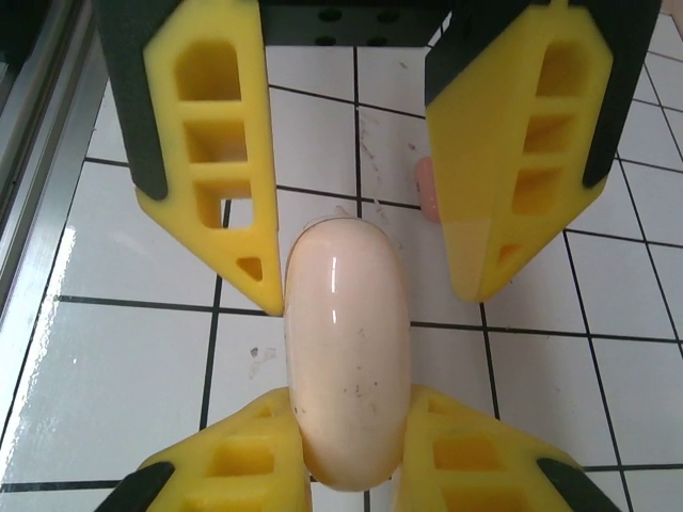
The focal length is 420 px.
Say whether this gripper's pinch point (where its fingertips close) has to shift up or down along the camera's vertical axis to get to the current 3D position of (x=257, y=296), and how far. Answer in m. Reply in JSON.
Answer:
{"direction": "up", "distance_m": 0.027}

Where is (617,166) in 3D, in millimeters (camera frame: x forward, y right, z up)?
(448, 296, 100)

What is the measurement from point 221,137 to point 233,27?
0.064ft

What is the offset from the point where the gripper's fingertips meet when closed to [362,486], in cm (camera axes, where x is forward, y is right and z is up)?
(-1.7, 0.2, -0.7)

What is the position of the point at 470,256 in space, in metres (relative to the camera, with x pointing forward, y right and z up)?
(0.102, 0.031, 0.001)

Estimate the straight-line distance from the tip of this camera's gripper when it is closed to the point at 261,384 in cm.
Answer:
18.3

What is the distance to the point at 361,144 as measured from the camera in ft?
1.183

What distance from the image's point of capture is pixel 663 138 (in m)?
0.495

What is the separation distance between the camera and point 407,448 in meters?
0.067

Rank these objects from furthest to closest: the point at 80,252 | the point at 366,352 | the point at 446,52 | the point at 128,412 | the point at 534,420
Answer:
the point at 534,420 → the point at 80,252 → the point at 128,412 → the point at 446,52 → the point at 366,352

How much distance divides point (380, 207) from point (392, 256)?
0.267 meters

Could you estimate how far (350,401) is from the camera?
0.069 m

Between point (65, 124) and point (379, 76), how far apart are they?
0.266 meters

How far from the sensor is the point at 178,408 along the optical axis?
24.5 cm

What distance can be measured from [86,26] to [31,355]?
0.260m

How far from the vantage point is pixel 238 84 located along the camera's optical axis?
0.265ft

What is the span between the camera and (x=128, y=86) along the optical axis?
0.234 ft

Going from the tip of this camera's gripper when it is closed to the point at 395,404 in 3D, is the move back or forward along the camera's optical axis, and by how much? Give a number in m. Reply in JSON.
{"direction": "back", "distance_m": 0.021}

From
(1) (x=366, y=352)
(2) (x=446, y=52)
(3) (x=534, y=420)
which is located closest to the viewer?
(1) (x=366, y=352)

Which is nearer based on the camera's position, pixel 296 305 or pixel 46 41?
pixel 296 305

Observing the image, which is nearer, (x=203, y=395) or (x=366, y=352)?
(x=366, y=352)

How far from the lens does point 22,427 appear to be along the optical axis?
0.221 meters

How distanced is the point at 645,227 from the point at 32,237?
52.6 cm

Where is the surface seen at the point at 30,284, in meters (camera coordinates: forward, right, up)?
(0.248, -0.185, -0.014)

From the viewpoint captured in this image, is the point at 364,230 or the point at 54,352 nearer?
the point at 364,230

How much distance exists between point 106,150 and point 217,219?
10.13 inches

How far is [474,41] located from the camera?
0.094 metres
